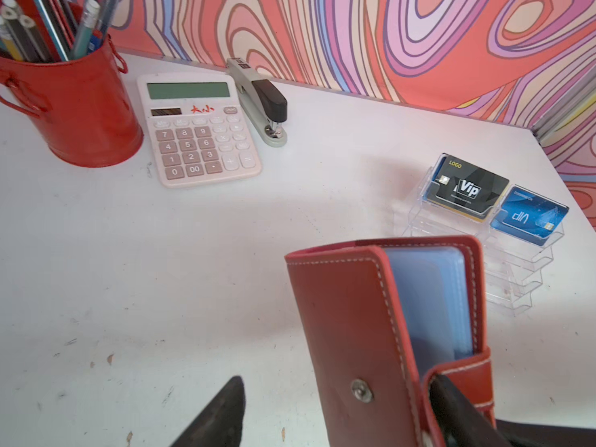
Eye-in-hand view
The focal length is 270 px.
### Which direction in the image should the blue card at (527,218) move to be in line with the gripper? Say right or left.
Options: left | right
left

### would sliding the gripper to the right take it further from the black VIP card at (466,187)?
Options: No | Yes
No

